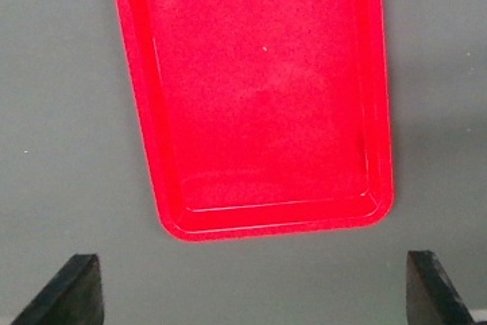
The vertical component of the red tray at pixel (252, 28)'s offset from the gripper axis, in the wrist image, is 92 mm up.
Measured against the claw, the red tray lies left.
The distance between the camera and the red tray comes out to 555 mm.
